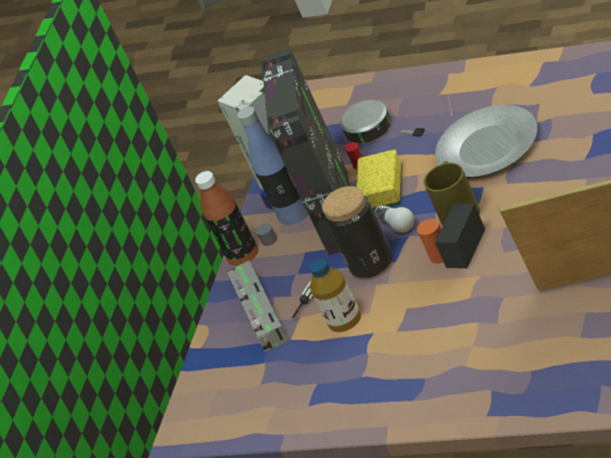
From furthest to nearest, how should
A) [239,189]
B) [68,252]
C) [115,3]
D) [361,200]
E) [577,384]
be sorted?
[115,3], [239,189], [68,252], [361,200], [577,384]

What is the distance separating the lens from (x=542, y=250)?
164.19 inches

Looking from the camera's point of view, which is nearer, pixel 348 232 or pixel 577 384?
pixel 577 384

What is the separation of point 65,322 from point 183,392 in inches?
15.43

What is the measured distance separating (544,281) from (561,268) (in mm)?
39

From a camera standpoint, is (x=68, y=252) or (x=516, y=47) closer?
(x=68, y=252)

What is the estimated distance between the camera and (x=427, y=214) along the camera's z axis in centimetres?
449.2

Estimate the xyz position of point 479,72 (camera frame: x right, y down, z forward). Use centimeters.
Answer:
(30.6, -27.4, 473.2)

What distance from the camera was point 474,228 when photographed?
4.370 metres

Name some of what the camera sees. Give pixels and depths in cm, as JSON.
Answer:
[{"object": "can", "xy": [366, 121], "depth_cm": 468.5}]

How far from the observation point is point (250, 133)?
4.495 meters

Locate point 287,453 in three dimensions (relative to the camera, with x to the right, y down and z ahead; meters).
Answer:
(-0.027, 0.349, 4.188)

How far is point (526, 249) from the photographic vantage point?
416.8 centimetres

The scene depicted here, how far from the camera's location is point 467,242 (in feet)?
14.270

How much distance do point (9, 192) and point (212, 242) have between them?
2.495 ft

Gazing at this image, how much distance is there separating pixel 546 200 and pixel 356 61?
6.783 feet

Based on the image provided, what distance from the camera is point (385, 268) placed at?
4.415 m

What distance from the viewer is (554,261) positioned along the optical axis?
4191 millimetres
